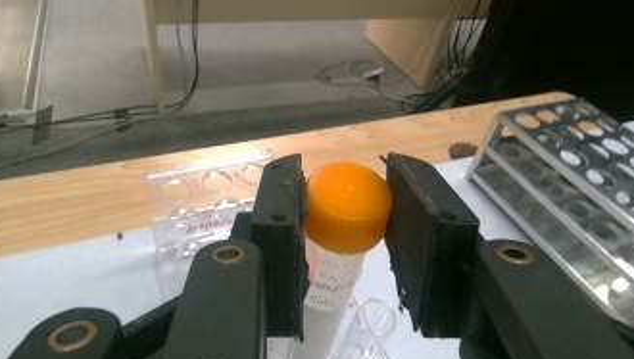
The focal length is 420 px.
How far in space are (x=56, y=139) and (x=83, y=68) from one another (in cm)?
49.5

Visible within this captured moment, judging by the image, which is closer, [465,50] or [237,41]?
[465,50]

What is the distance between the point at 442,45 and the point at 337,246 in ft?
6.086

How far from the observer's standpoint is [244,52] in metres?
1.993

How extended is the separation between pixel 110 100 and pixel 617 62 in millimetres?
1622

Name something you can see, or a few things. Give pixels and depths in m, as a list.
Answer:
- tube [323,311]: 0.114 m

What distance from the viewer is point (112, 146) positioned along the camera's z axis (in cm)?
136.1

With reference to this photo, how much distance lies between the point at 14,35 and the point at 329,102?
1444mm

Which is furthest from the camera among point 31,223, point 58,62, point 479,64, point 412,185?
point 58,62

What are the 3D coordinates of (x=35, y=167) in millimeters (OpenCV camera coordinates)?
(-866, -35, 1244)

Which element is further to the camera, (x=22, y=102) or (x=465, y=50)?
(x=465, y=50)

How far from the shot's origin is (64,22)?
1985 mm

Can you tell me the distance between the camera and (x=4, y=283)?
24.6 cm

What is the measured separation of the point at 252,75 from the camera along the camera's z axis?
6.021 feet

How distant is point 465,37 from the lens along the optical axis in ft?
5.761

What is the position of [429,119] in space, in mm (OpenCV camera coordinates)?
(131, -69, 493)

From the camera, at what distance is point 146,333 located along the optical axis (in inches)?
2.47

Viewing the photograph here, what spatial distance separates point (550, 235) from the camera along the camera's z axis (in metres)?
0.321
